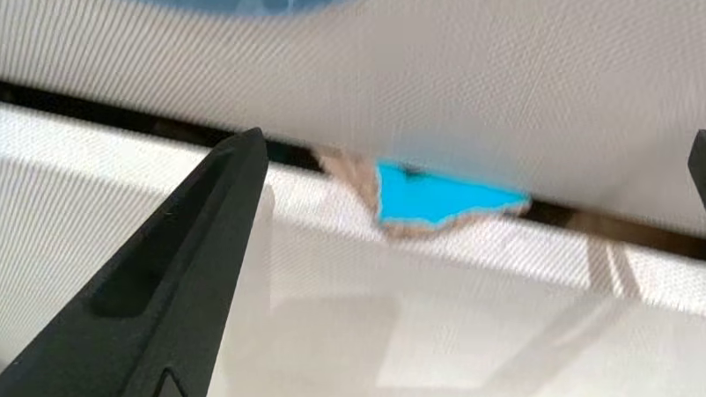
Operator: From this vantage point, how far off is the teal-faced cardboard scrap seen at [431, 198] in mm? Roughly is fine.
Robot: Approximately 156mm
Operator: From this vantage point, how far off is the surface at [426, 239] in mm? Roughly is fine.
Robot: Approximately 165mm
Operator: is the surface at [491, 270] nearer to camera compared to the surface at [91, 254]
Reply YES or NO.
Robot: YES
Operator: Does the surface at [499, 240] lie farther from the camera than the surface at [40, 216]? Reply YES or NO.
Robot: NO
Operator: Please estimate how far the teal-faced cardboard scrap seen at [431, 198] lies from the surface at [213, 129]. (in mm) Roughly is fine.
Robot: Approximately 62mm
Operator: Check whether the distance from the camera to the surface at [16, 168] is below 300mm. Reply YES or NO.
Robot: YES
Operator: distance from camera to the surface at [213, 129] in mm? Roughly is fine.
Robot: Approximately 163mm
